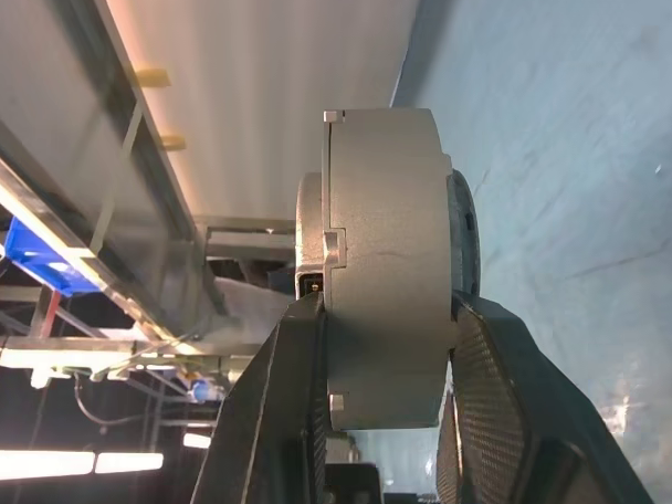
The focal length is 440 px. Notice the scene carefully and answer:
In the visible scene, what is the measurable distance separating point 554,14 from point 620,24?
0.069 meters

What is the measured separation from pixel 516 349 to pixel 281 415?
0.127ft

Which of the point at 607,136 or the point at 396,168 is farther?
the point at 607,136

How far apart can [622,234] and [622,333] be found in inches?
1.71

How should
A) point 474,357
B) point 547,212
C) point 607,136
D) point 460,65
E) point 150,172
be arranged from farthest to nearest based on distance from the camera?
point 150,172
point 460,65
point 547,212
point 607,136
point 474,357

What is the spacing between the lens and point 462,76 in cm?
41.8

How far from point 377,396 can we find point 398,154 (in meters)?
0.054

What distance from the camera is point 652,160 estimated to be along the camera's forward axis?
0.589ft

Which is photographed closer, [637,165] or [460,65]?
[637,165]

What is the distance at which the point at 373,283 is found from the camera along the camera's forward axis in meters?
0.088

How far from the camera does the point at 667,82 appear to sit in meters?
0.175

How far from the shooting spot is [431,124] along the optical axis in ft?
0.335

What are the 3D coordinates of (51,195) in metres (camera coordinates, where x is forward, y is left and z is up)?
(0.448, 0.293, 0.059)

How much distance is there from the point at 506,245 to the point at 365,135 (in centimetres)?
23.6

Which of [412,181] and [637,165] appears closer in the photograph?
[412,181]

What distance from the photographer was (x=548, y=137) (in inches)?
10.26

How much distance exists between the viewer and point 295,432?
0.200 ft

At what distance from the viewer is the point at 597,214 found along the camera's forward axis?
0.694 feet

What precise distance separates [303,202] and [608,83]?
7.35 inches

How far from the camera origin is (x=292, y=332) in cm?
7.8

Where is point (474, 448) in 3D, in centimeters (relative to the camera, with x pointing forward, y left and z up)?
(7.6, -2.4, -3.4)

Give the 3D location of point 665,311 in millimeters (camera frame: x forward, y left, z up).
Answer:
(169, -128, -23)

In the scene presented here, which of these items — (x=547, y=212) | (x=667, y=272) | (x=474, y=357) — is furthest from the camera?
(x=547, y=212)
